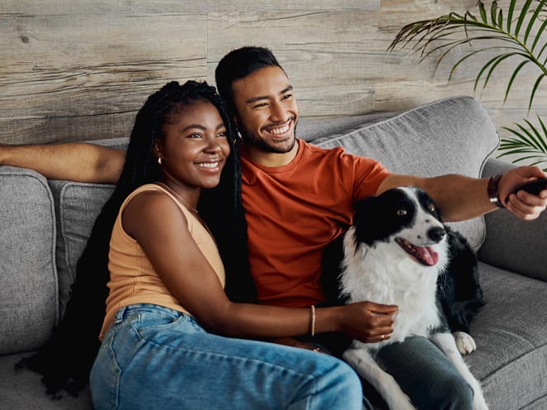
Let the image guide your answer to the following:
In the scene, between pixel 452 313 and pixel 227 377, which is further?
pixel 452 313

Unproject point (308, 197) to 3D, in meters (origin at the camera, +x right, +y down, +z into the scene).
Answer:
(0.10, -0.02, 2.08)

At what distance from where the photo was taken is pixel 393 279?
6.23 feet

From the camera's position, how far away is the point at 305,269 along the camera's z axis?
204 centimetres

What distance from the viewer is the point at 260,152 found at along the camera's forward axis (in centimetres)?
209

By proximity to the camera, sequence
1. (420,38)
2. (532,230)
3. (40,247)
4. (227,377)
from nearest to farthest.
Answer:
(227,377) → (40,247) → (532,230) → (420,38)

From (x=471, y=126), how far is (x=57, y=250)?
162 cm

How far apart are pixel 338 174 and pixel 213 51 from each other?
2.62 feet

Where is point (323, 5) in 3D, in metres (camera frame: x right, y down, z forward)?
(0.20, -0.79, 2.85)

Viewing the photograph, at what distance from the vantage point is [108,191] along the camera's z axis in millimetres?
2042

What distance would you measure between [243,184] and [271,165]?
0.32ft

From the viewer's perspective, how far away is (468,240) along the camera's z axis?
2.66 meters

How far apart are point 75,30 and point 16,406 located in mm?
1210

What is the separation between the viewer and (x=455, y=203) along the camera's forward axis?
194 cm

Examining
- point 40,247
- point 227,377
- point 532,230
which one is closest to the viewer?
point 227,377

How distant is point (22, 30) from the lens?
2244mm

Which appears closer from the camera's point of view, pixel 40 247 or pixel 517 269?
pixel 40 247

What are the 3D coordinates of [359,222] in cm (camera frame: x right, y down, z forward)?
(23, 5, 192)

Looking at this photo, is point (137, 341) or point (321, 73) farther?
point (321, 73)

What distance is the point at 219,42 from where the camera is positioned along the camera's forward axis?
8.60 feet

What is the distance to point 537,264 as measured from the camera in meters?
2.56

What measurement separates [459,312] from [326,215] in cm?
51

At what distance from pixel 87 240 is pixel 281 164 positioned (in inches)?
23.3
